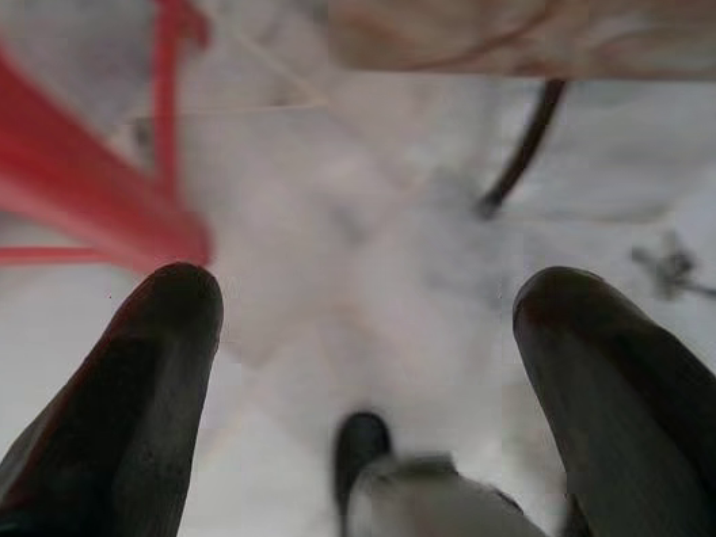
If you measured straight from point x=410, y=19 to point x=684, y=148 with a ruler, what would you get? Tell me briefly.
The segment joining point x=410, y=19 and point x=684, y=148 has a length of 56.1 cm.
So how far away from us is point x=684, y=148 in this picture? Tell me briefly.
Relative to the camera, point x=684, y=148 sits at a depth of 76.1 cm.
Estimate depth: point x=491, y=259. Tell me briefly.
The distance from the camera to point x=491, y=259 is 67.3 cm.
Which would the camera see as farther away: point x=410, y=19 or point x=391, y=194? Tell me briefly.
Comparing point x=391, y=194 and point x=410, y=19, the more distant object is point x=391, y=194.
